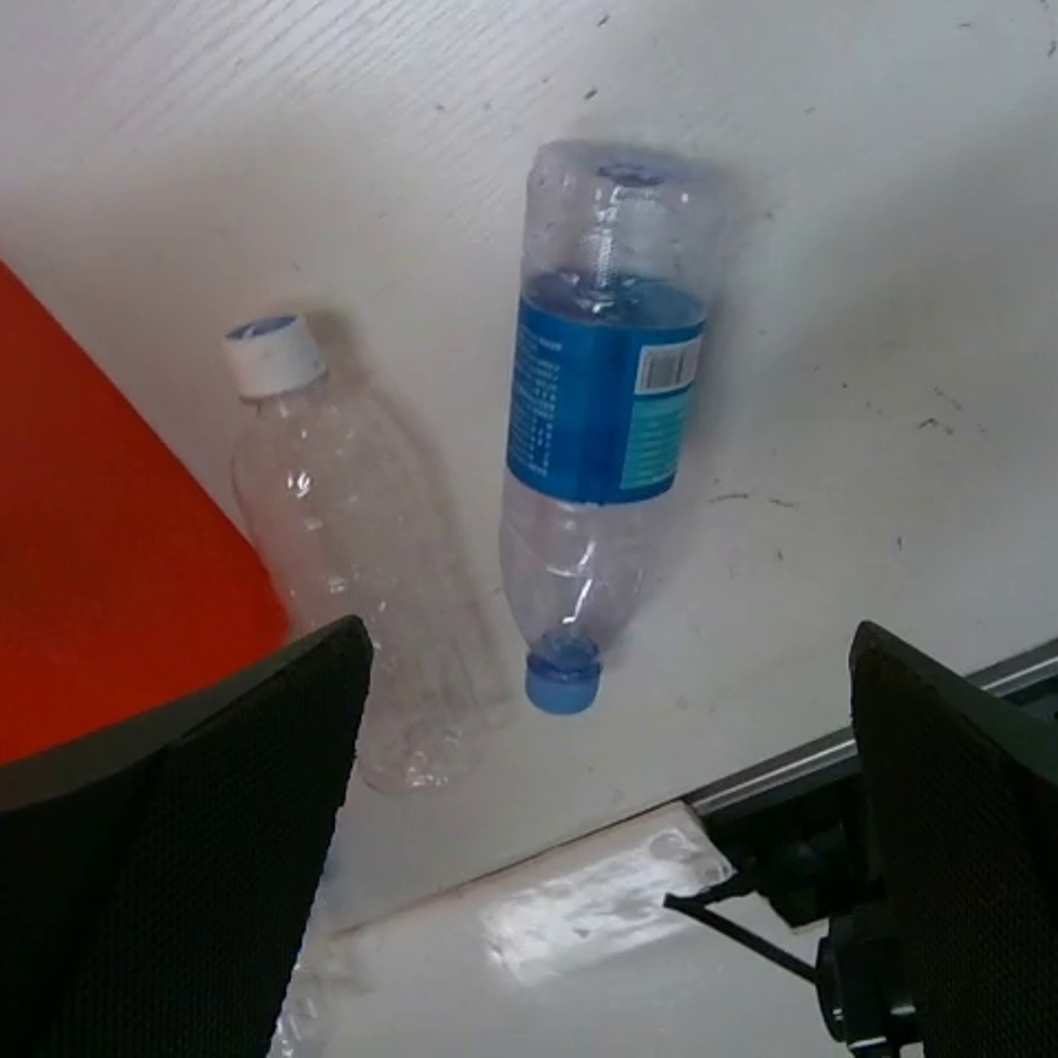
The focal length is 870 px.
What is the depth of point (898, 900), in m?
0.120
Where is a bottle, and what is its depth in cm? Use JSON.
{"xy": [622, 219], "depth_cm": 26.9}
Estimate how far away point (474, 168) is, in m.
0.302
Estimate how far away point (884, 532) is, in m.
0.369
